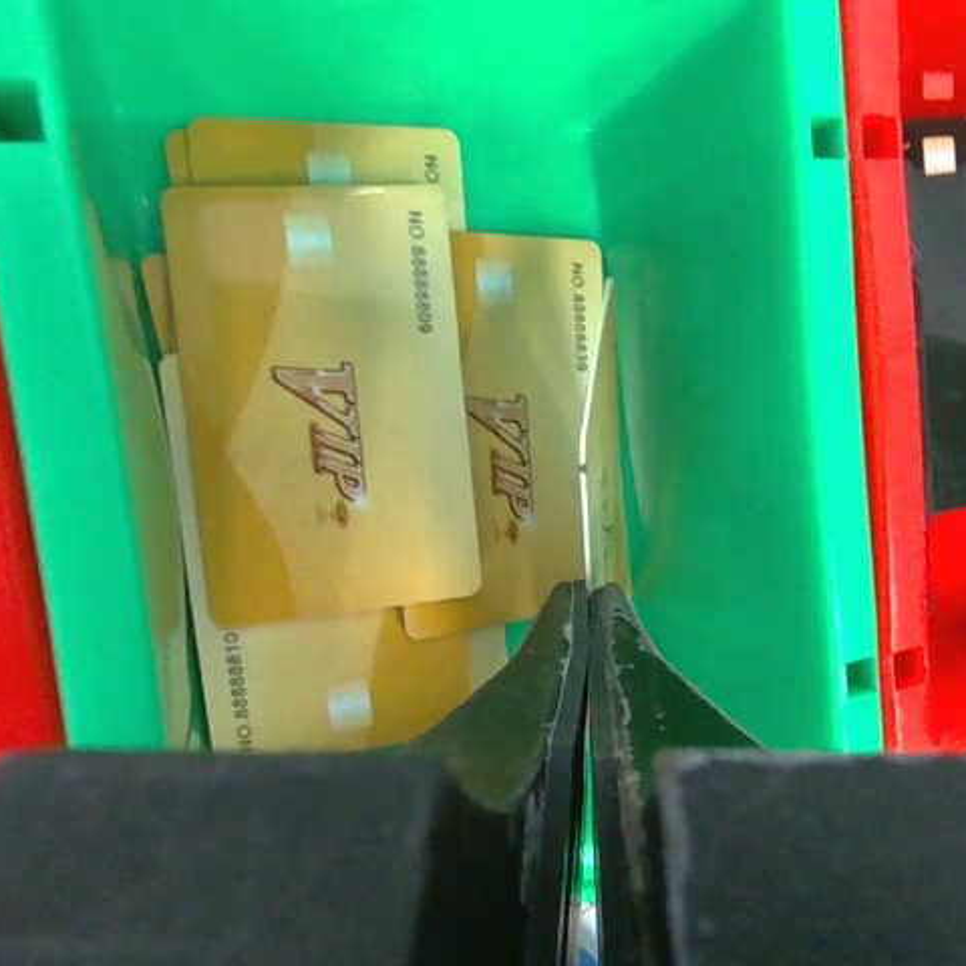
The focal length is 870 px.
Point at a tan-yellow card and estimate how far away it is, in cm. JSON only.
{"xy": [310, 266], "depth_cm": 17.2}
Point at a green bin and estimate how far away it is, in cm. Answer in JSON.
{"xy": [647, 115], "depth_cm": 17.3}
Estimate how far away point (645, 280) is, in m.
0.189
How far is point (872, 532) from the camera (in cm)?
14.8
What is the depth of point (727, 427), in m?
0.167
